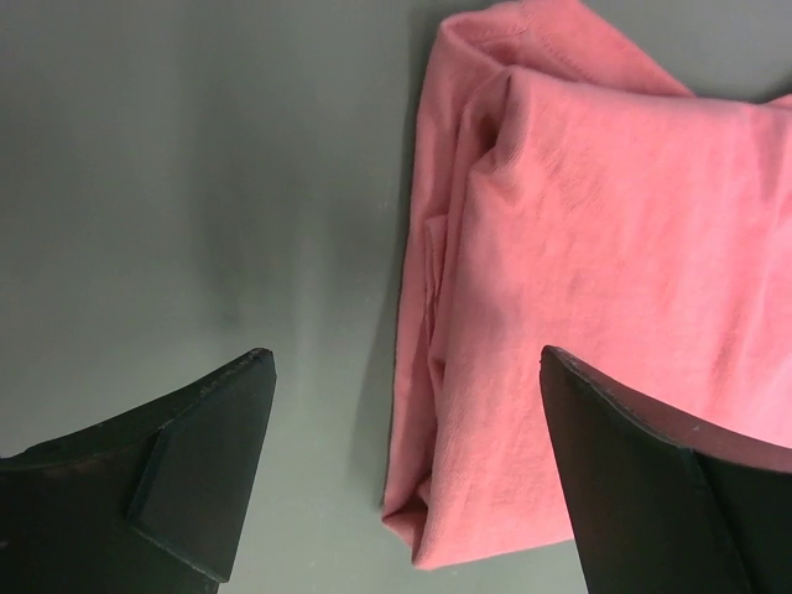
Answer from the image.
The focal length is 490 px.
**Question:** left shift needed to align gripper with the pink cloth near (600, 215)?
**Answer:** Nope

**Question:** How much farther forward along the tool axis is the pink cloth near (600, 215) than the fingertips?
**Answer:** 5.0 cm

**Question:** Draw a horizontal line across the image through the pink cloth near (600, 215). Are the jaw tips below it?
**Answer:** Yep

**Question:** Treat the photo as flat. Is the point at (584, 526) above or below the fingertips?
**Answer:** Below

